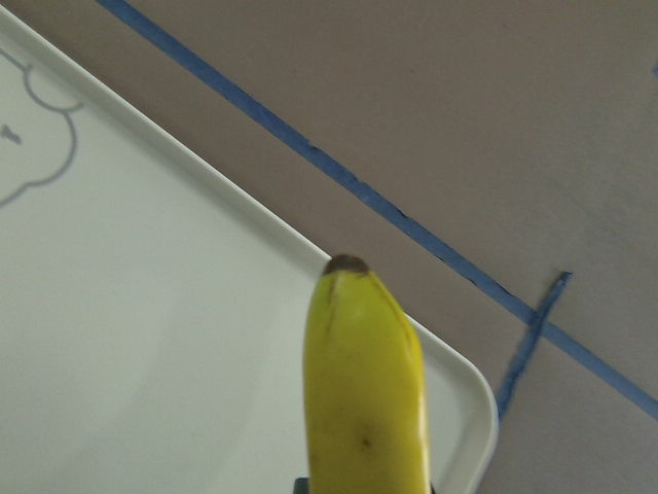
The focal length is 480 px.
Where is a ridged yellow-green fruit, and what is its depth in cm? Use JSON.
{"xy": [364, 378], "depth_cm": 11.3}
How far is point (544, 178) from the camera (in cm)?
29.8
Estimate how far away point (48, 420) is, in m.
0.214
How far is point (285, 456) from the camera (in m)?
0.235
